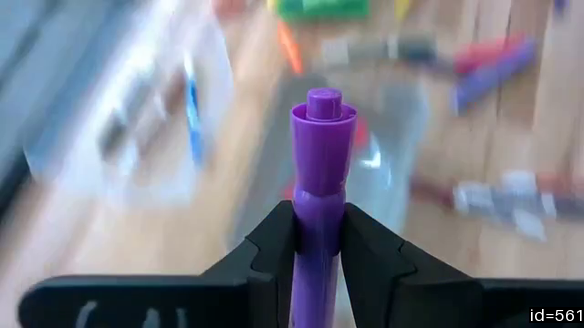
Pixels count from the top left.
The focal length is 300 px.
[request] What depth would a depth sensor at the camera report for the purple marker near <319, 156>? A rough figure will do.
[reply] About 8 cm.
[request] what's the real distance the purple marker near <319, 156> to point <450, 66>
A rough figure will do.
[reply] About 35 cm.
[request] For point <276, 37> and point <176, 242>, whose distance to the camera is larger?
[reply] Point <276, 37>.
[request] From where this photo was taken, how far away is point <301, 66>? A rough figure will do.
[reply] About 37 cm.
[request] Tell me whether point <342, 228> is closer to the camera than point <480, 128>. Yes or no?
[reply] Yes.
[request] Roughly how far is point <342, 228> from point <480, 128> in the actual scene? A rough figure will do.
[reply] About 31 cm.
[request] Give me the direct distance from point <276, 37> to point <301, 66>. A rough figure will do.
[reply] About 5 cm.
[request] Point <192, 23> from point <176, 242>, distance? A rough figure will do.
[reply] About 29 cm.
